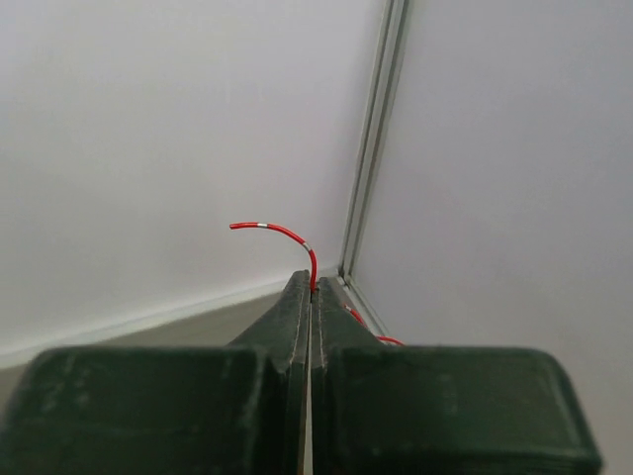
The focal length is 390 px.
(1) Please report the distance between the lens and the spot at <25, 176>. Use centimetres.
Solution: 49.8 cm, roughly.
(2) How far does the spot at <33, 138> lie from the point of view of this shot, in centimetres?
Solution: The spot at <33, 138> sits about 47.5 cm away.
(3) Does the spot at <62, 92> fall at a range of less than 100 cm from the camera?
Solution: yes
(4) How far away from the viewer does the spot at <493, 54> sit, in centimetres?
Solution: Depth: 43.5 cm.
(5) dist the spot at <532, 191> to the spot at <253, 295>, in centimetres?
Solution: Roughly 55.3 cm in a straight line.
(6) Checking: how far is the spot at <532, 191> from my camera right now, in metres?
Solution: 0.422 m from the camera.
